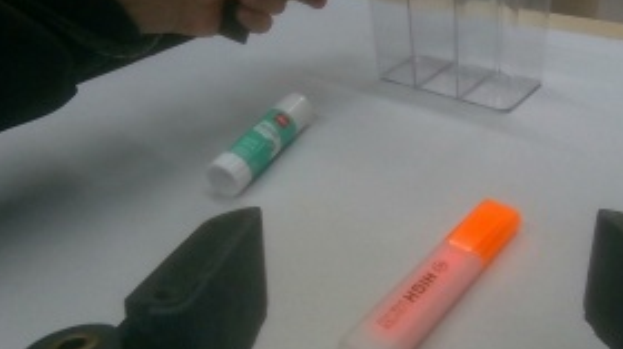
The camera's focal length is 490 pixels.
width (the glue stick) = 2.6 centimetres
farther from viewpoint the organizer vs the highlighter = the organizer
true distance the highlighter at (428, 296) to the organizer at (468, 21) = 20.5 centimetres
